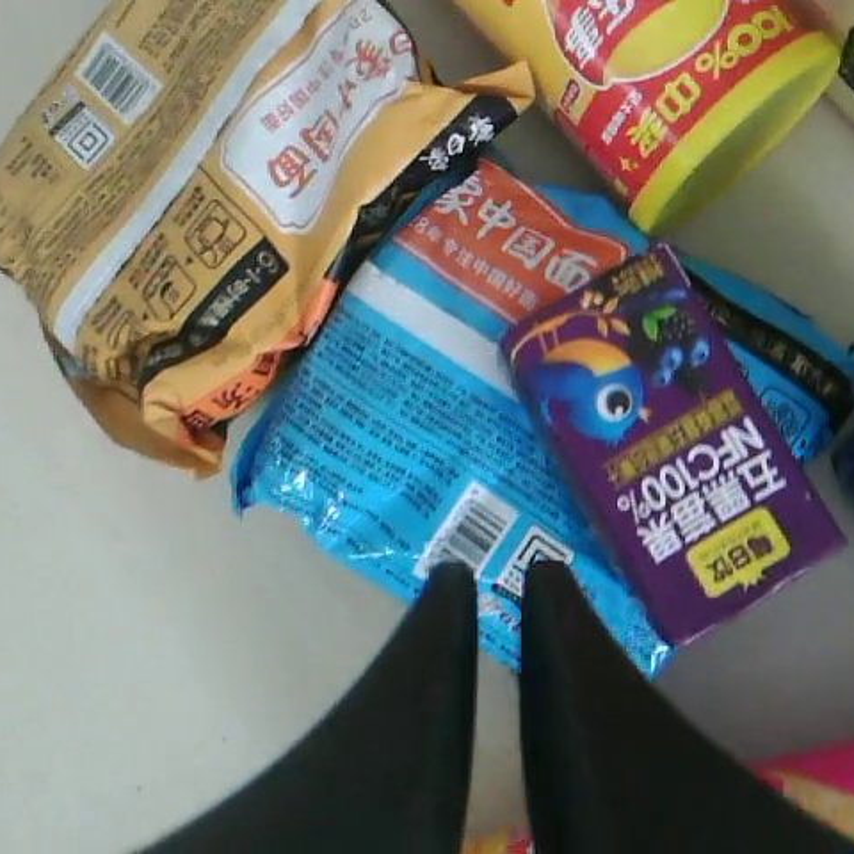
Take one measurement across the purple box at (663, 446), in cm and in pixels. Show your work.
True span: about 5.0 cm
Edge pixels: (576, 498), (753, 393)
Apparent span = sqrt((753 - 576)^2 + (498 - 393)^2) = 206 px
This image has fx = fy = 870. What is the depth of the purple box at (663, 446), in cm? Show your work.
Depth = focal length * true span / apparent span = 870 * 5.0 / 206 = 21.1 cm
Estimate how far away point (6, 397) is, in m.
0.325
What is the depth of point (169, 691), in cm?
8.2
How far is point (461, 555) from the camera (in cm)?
24.4
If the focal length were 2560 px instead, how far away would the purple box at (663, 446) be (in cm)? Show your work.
Depth = focal length * true span / apparent span = 2560 * 5.0 / 206 = 62.1 cm
